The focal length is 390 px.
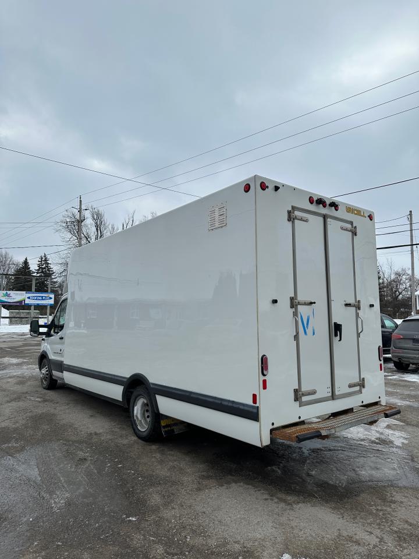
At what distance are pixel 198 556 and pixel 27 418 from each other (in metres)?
4.95

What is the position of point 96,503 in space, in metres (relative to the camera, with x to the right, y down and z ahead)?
(-1.06, 2.12, 3.69)

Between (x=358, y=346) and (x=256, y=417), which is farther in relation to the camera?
(x=358, y=346)

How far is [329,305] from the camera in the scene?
177 inches

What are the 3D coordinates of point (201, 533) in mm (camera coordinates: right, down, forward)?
(-64, 2059, 3166)

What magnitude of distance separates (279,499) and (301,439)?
0.67m

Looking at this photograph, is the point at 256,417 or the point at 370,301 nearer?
the point at 256,417

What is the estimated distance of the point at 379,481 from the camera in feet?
13.6

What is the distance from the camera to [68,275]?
8094 mm

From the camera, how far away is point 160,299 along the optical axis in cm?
516

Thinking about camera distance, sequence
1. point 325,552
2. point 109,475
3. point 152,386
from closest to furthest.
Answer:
1. point 325,552
2. point 109,475
3. point 152,386

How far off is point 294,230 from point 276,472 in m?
2.71

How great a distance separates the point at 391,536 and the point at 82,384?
18.1 ft

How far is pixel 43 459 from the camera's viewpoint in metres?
4.87

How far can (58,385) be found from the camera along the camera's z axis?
9.82 meters

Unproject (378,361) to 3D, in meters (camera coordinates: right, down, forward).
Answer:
(2.19, 1.07, 5.06)

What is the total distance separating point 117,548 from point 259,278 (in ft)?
8.25

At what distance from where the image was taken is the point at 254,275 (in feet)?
12.5

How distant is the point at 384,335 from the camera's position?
13.1 m

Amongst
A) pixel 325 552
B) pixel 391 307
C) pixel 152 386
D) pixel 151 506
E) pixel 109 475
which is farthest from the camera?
pixel 391 307

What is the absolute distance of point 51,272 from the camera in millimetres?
79938

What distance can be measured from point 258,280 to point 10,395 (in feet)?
23.9

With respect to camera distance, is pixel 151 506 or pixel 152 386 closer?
pixel 151 506
